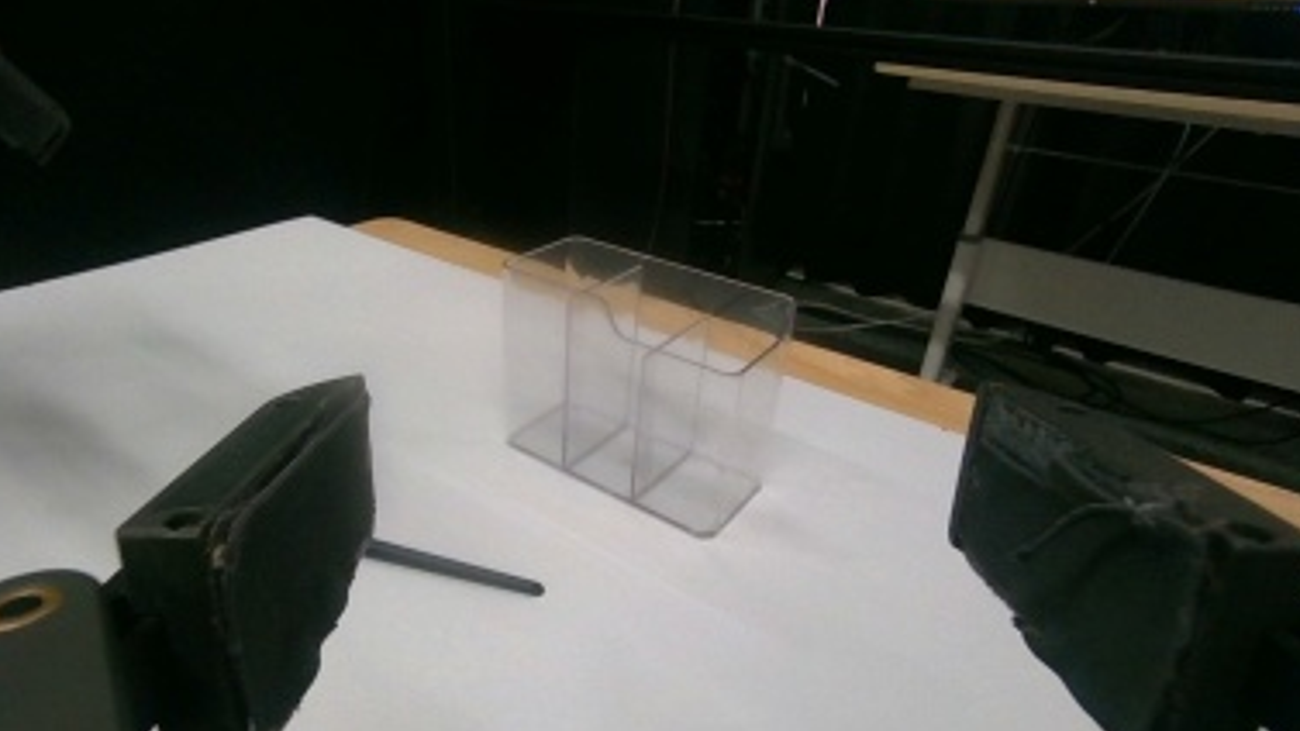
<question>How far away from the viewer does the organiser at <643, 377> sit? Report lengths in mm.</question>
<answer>Roughly 326 mm from the viewpoint.</answer>
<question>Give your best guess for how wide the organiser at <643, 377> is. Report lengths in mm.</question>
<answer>Roughly 133 mm.</answer>
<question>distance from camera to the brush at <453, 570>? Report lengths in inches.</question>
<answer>It's about 12.4 in away.</answer>
